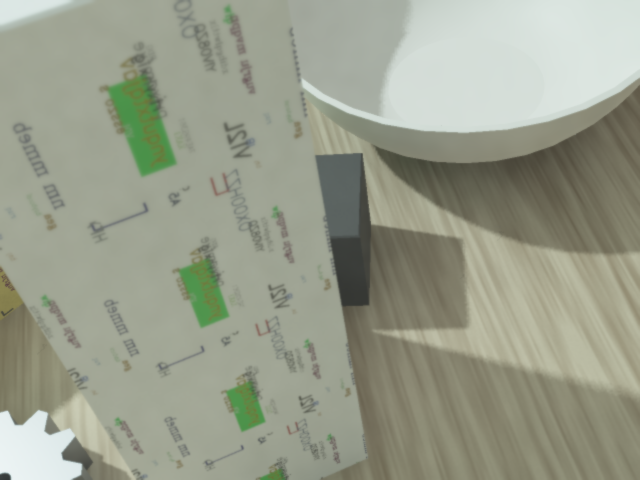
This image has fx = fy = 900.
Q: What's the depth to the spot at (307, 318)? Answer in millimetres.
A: 234 millimeters from the camera.
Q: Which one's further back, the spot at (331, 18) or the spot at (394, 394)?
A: The spot at (331, 18) is further.
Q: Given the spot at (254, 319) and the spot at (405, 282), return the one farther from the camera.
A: The spot at (405, 282) sits farther back.
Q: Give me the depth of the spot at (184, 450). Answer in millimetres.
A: It's about 256 millimeters away.
